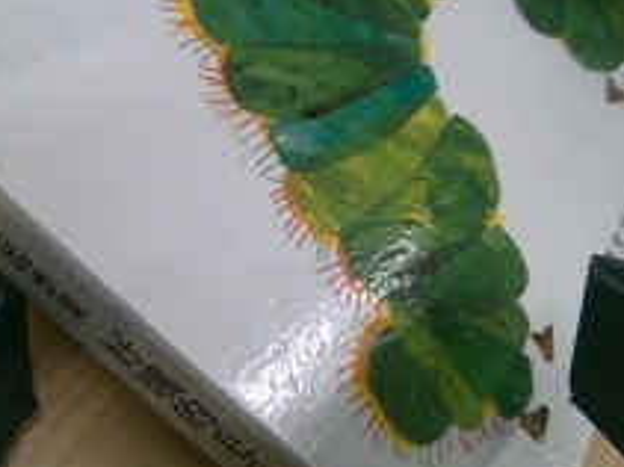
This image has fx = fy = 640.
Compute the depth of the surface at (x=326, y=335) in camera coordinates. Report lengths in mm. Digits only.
84
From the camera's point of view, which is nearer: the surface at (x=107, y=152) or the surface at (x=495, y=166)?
surface at (x=107, y=152)
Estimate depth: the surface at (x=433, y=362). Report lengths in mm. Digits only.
93
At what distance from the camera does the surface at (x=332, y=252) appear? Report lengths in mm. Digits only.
88
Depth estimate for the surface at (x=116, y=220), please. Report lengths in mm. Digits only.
73
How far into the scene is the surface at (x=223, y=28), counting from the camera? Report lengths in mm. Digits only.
87
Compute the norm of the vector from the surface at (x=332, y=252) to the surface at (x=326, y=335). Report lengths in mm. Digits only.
11
